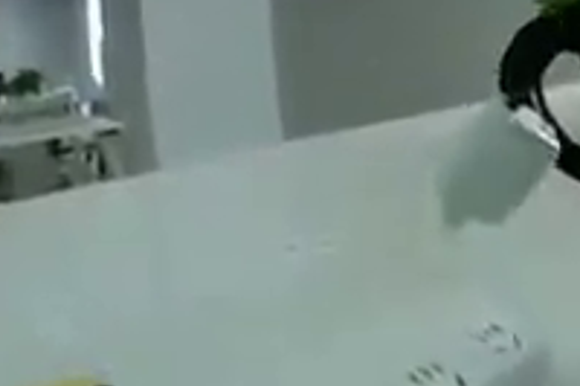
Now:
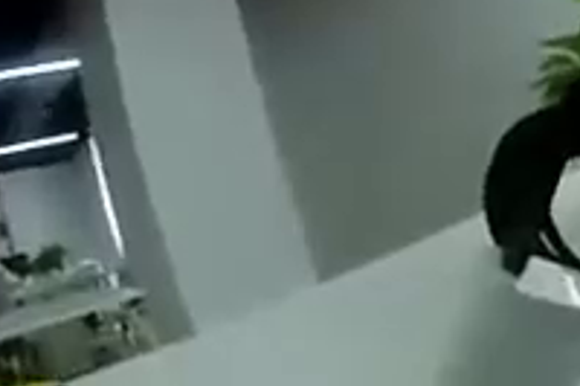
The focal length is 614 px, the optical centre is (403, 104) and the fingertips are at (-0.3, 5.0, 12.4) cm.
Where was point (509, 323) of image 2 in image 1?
[499, 140]
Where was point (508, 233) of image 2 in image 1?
[512, 91]
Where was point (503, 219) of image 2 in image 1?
[510, 82]
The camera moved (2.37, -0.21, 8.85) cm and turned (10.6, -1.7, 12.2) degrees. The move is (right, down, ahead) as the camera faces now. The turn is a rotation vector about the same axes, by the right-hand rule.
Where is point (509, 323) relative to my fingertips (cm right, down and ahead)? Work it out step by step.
In image 1: (499, 140)
Lens distortion: too large to triangulate
Estimated depth ~ 12.9 cm
Right of the camera ~ 2.3 cm
Down from the camera ~ 4.8 cm
From the fingertips = (right, down, depth) - fingertips = (2.3, 4.8, 12.9) - (-0.3, 5.0, 12.4) = (2.6, -0.2, 0.5) cm
Between the fingers? maybe
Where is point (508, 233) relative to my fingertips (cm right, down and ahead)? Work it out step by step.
In image 1: (512, 91)
Lens distortion: small
Corrected for the turn = (512, 91) rotated by (-10.6, 1.7, -12.2) degrees = (539, 180)
Disparity in y = 180 - 233 = -53 px
Pixels from centre = 180 - 104 = 76 px
Depth = (focal length * move down - pixels from centre * move ahead) / disparity = (614 * (-0.21) - 76 * 8.85) / (-53) = (-128.94 - 672.6) / (-53) = -801.54 / (-53) = 15.1 cm
Right of the camera = (x - centre x) * depth / focal length = (508 - 403) * 15.1 / 614 = 2.6 cm
Down from the camera = (y - centre y) * depth / focal length = (233 - 104) * 15.1 / 614 = 3.2 cm
From the fingertips = (right, down, depth) - fingertips = (2.6, 3.2, 15.1) - (-0.3, 5.0, 12.4) = (2.9, -1.8, 2.7) cm
Between the fingers? no
